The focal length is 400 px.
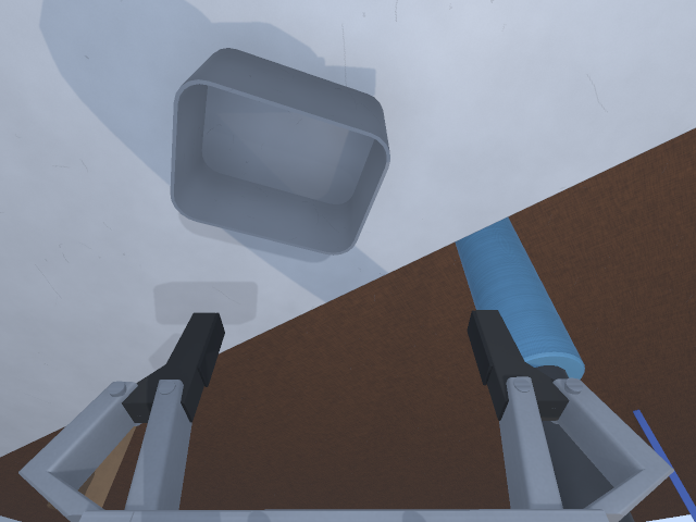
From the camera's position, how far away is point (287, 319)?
410 mm

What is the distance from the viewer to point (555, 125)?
276mm

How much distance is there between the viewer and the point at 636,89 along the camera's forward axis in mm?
260

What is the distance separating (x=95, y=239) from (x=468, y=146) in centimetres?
31.5

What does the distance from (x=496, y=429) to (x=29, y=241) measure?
7.782ft

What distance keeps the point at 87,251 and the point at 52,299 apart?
3.40 inches

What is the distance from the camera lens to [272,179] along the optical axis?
0.30 m

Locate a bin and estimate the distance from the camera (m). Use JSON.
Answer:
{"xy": [276, 152], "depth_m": 0.287}

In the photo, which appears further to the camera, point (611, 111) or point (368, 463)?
point (368, 463)

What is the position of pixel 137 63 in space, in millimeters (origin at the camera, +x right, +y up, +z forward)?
(-132, 124, 252)

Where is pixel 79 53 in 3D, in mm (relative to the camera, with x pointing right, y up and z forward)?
(-166, 129, 248)

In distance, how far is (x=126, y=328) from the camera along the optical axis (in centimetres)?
42.2

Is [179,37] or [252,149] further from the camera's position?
[252,149]

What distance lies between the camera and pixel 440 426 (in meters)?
2.21

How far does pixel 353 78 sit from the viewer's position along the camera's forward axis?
25.7 cm

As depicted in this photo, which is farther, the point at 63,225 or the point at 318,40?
the point at 63,225

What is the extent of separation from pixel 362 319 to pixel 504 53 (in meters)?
1.43

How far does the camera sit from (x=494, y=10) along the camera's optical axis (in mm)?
232
